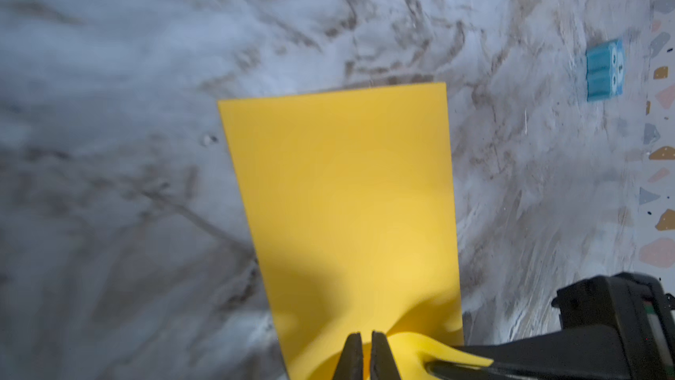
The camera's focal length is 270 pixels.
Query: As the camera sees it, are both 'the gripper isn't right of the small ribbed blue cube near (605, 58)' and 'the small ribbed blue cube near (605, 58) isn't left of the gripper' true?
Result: yes
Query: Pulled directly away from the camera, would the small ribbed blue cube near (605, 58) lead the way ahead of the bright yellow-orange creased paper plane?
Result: yes
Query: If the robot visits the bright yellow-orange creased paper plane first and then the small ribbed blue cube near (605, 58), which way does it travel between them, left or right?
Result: right
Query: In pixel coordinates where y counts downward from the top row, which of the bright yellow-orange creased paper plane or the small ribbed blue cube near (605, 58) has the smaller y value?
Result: the small ribbed blue cube
